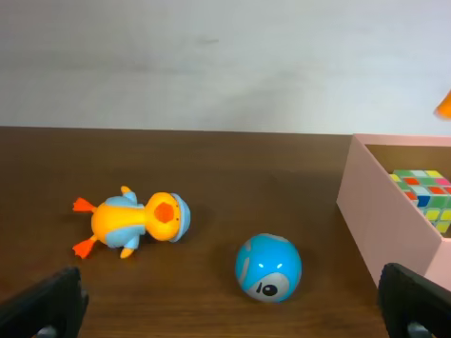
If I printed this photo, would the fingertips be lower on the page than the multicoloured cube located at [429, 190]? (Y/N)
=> Y.
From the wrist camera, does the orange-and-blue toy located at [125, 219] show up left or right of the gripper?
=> Left.
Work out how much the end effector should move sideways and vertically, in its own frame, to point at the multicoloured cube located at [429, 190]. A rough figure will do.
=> Right: 9 in, then down: 4 in.
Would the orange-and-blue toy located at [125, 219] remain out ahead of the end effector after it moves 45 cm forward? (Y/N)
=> N.
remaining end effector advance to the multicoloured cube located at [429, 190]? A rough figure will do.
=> 9 in.
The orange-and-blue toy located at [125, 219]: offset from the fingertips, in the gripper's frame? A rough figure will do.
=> Left: 4 in, then down: 4 in, then forward: 7 in.
